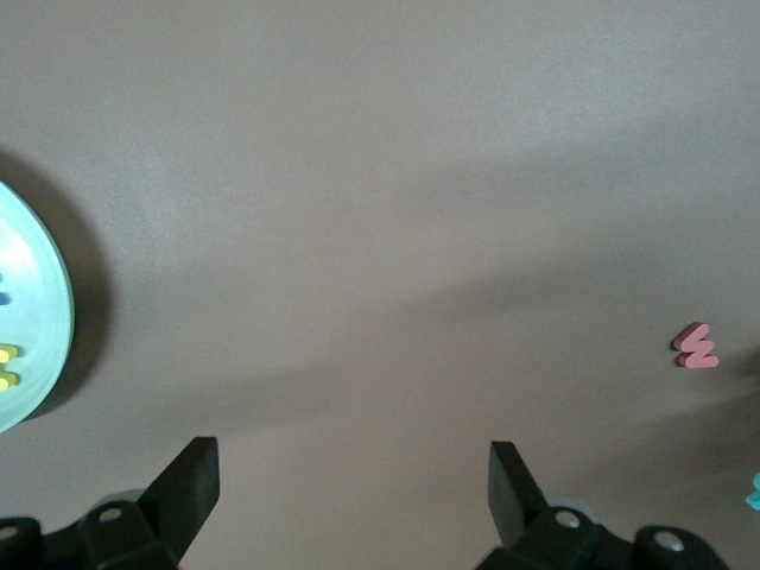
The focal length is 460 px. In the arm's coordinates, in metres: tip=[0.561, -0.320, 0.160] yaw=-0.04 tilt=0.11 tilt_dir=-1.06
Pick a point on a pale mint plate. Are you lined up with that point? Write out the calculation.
Pale mint plate: at (36, 285)
Going straight down, the gripper lands at: (355, 336)
Gap right in the image ≈ -0.210 m
Gap up in the image ≈ 0.045 m
Image right, in the arm's axes = (cos(yaw), sin(yaw)) = (cos(-0.04), sin(-0.04)) = (0.999, -0.040)
Image up, in the arm's axes = (-sin(yaw), cos(yaw)) = (0.040, 0.999)
Move = gap right * image right + gap up * image up = -0.210 * (0.999, -0.040) + 0.045 * (0.040, 0.999) = (-0.208, 0.053) m
Goal = tip + move = (0.561, -0.320) + (-0.208, 0.053) = (0.353, -0.267) m
Distance to move = sqrt((-0.208)^2 + 0.053^2) = 0.215 m
Lined up (within 0.02 m)? 0.215 >= 0.02, so no
